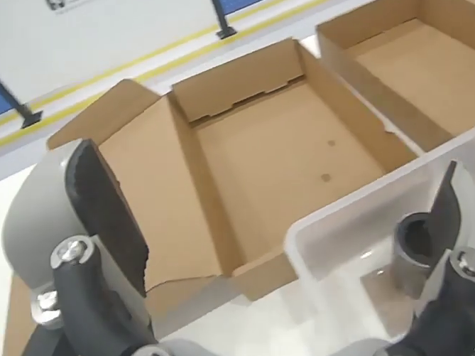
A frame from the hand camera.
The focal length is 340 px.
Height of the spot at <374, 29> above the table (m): 0.017
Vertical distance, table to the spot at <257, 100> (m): 0.000
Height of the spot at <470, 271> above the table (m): 0.251
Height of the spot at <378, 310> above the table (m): 0.000
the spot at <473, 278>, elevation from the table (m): 0.252
